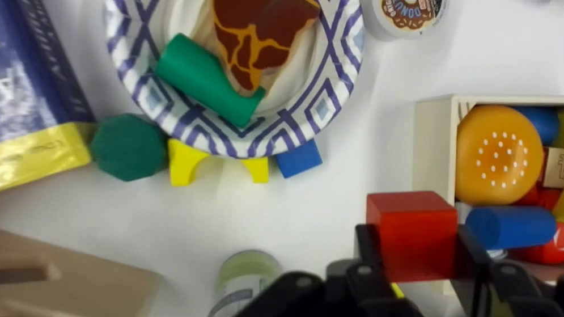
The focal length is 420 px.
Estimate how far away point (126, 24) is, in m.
0.237
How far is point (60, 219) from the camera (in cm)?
28.2
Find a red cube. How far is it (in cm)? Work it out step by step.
Position in the image: (416, 244)
Opposite edges: (379, 238), (456, 233)
Span in the image = sqrt((456 - 379)^2 + (238 - 233)^2) = 77 px
Actual span: about 3.0 cm
Depth = focal length * actual span / span in the image = 420 * 3.0 / 77 = 16.4 cm
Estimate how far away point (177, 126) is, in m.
0.249
